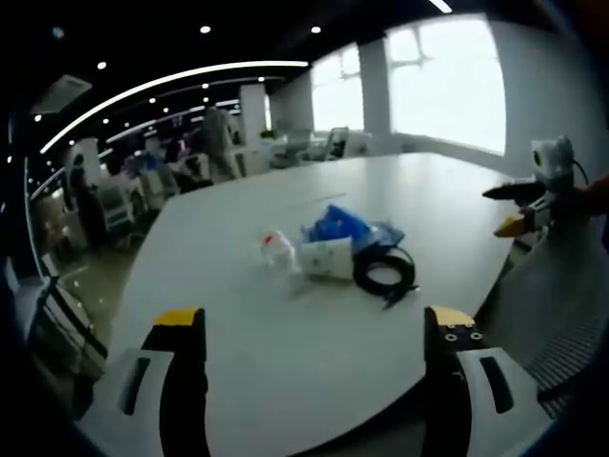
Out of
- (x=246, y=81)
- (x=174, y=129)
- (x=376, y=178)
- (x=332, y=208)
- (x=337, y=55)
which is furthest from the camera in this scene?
(x=246, y=81)

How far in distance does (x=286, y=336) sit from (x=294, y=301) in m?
0.067

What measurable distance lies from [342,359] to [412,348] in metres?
0.092

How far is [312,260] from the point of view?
0.325 meters

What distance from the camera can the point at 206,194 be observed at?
2.957 ft

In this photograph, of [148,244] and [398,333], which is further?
[148,244]

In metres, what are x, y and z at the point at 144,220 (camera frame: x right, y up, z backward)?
(-2.814, 0.084, -2.516)

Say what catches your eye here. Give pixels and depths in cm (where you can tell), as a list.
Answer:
- wrapper (277, 249): 34.7 cm
- cup (328, 258): 31.6 cm
- cable (384, 273)
- bag (344, 229): 41.0 cm

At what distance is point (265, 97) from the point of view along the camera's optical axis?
195.44 inches

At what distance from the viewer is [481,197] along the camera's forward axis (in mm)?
635

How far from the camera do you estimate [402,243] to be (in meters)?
0.416

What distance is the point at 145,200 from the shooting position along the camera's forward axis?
8.425 ft

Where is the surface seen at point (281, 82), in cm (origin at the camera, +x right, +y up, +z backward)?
(-95.8, 439.7, -504.2)

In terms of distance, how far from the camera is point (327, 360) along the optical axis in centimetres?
20.6

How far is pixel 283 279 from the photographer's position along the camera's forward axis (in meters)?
0.350

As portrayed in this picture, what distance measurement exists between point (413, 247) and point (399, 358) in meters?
0.263

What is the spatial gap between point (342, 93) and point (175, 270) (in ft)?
13.576

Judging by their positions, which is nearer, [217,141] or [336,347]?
[336,347]
